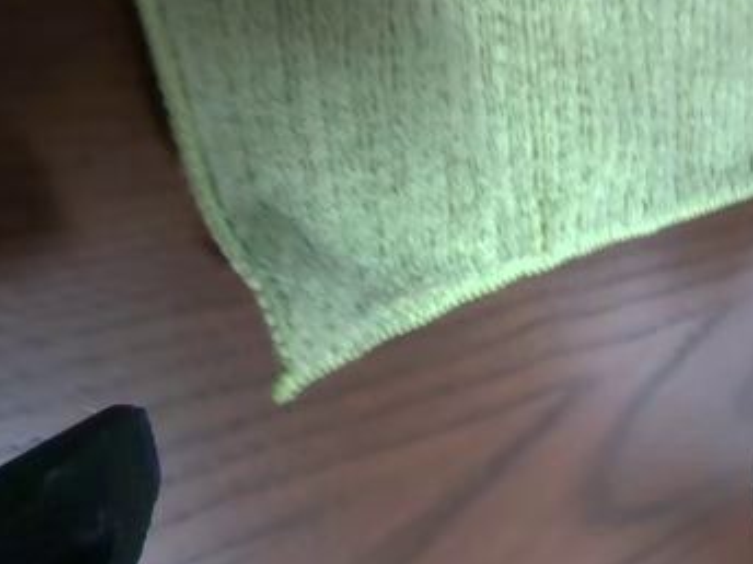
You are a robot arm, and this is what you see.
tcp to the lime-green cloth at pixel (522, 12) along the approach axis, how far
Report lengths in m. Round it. I'd say 0.11 m.
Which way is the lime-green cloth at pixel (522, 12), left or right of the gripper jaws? That's right.
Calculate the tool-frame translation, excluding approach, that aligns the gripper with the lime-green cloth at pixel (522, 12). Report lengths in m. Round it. The gripper should go 0.02 m right and 0.04 m up.
